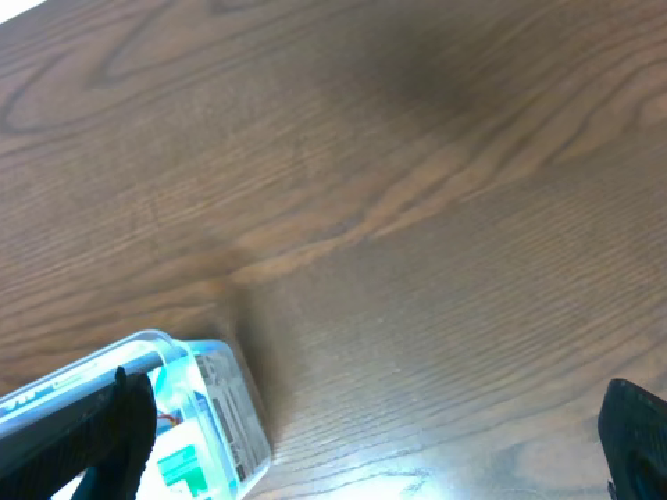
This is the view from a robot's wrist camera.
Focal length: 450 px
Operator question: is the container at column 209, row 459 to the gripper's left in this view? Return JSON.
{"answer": true}
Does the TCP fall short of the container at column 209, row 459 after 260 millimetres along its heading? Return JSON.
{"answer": false}
